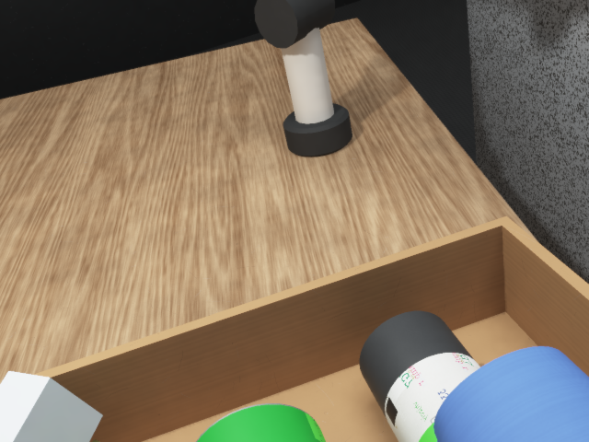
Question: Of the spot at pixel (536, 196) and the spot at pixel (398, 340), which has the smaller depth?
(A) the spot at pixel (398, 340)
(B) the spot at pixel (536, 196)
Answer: (A)

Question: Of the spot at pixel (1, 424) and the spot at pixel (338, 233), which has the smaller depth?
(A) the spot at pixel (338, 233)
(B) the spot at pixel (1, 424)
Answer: (B)

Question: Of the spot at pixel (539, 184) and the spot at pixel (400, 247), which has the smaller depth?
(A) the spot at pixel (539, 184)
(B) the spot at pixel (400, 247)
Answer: (B)

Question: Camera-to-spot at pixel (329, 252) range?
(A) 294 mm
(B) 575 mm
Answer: (B)

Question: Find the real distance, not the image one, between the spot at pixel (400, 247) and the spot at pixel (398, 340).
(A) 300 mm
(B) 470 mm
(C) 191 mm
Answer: (C)

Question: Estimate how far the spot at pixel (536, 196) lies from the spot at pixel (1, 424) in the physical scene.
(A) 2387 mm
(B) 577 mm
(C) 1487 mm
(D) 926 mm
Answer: (D)

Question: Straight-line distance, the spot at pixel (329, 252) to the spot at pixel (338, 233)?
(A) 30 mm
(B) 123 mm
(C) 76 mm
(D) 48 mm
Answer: (A)

